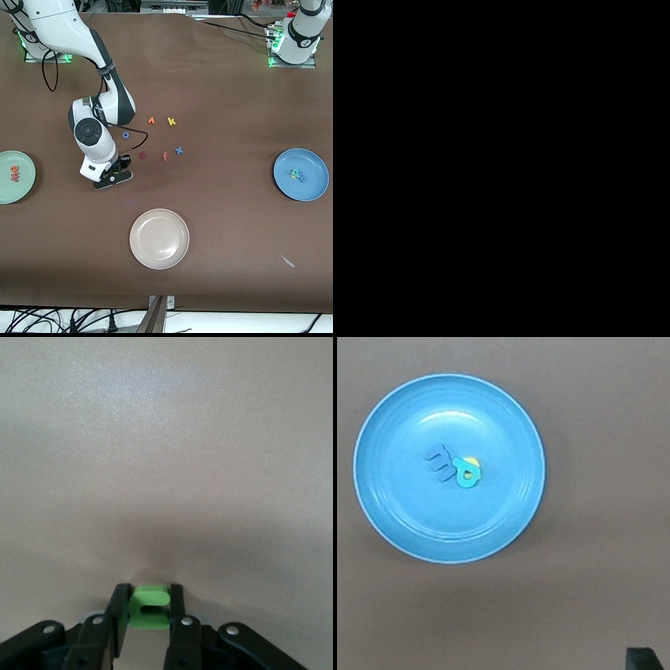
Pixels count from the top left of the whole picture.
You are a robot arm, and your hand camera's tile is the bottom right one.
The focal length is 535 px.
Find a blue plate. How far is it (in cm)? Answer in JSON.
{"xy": [391, 521], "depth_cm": 56.1}
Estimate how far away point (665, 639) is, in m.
0.597
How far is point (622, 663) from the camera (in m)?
0.598
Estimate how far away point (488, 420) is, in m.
0.563
